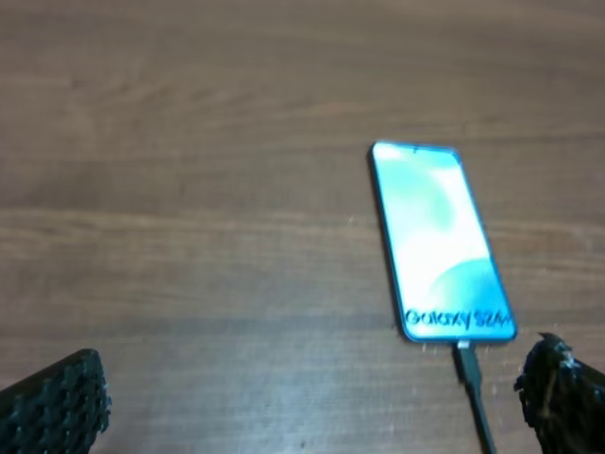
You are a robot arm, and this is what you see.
Question: Can you tell how far the spot at column 474, row 312 is from the camera (meters)?
Answer: 0.250

Question: Let me know the depth of the spot at column 397, row 310. Give it in meters.
Answer: 0.250

Question: Would you say the spot at column 9, row 327 or the spot at column 441, row 225 is farther from the camera?
Answer: spot at column 441, row 225

Question: depth check: the spot at column 523, row 119 beyond the spot at column 25, row 124?
Answer: yes

Question: What distance is the spot at column 526, row 307 from the camera at (meters)?
Answer: 0.271

Question: Roughly how far is the spot at column 523, row 119 from the spot at column 474, row 312 in the actual scene (meters)?
Answer: 0.239

